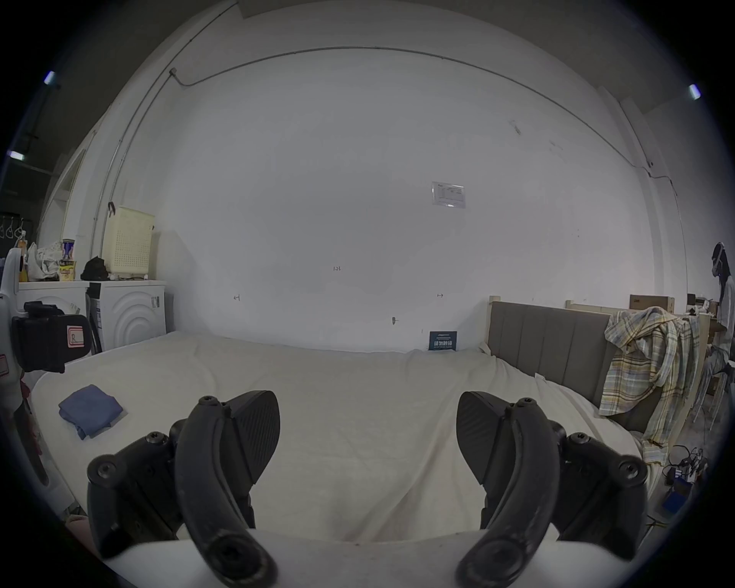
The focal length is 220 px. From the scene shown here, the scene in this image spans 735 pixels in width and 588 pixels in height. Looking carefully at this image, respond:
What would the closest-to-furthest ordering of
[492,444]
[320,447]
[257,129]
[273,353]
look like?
[492,444] < [320,447] < [273,353] < [257,129]

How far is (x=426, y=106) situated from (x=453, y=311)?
1516 millimetres

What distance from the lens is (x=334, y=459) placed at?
361 mm

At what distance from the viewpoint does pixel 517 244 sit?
123.9 centimetres

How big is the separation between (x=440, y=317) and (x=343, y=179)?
102.3 centimetres

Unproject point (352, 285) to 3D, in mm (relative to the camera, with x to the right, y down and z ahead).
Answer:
(-84, -48, 1230)

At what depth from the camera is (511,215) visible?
123.4cm

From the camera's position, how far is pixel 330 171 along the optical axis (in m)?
1.21

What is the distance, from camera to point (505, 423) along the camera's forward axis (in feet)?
0.20

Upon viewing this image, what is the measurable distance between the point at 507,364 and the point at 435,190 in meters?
1.08

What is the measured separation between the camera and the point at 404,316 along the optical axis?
123.9cm

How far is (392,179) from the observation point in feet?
3.99

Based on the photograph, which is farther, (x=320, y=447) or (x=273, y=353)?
(x=273, y=353)

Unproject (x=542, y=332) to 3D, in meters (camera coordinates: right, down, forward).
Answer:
(0.711, 0.153, 0.690)

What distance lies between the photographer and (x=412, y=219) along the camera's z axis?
1.23 m

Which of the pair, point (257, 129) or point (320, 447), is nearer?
point (320, 447)

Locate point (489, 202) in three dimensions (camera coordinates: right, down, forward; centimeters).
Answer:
(81.6, -61.4, 123.0)

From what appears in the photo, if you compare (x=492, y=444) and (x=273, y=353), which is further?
(x=273, y=353)

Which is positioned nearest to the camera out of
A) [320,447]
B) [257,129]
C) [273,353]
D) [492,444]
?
[492,444]

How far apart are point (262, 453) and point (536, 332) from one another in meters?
1.01

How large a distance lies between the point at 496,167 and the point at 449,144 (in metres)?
0.38

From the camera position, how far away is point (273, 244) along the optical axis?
1.22 meters

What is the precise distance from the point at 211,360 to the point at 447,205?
1.52 m
